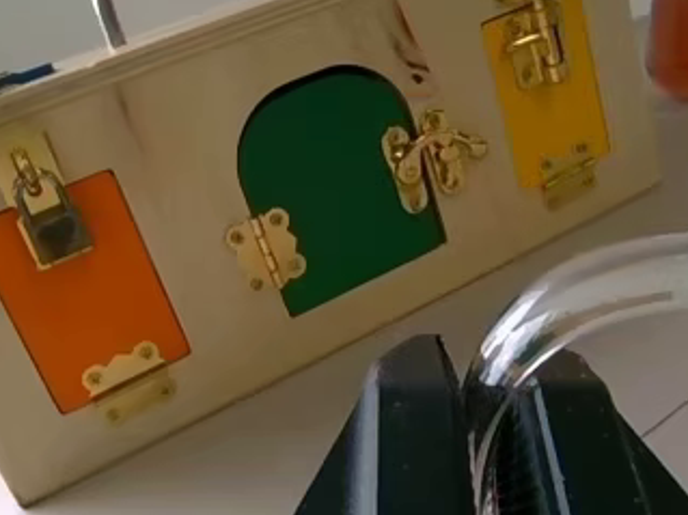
### How far is the point at (225,369) from me, looking through this camera?
12 inches.

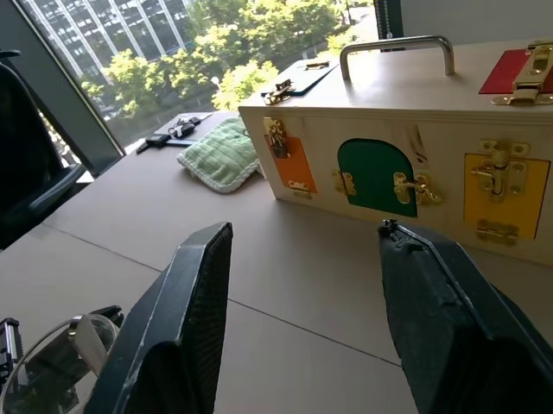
### How far is the point at (362,135) from me, looking through this camera?
11 inches.

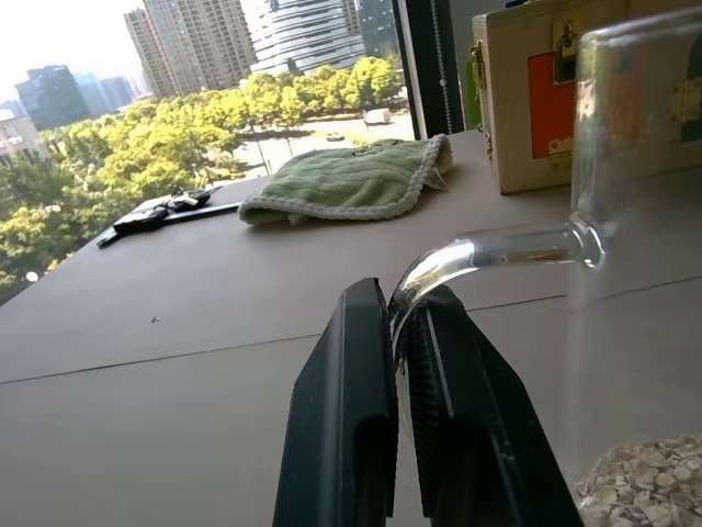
### How far is the point at (218,227) from me, looking through this camera?
18 inches.

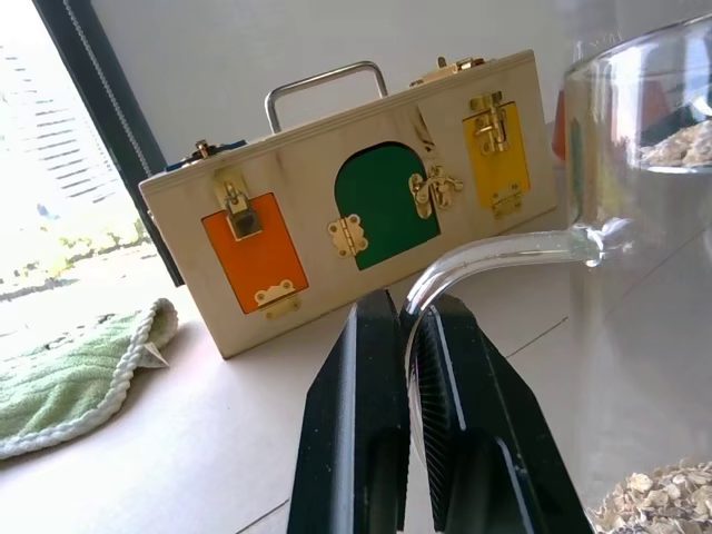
### How far is the point at (268,507) from me, looking through this camera?
7 inches.

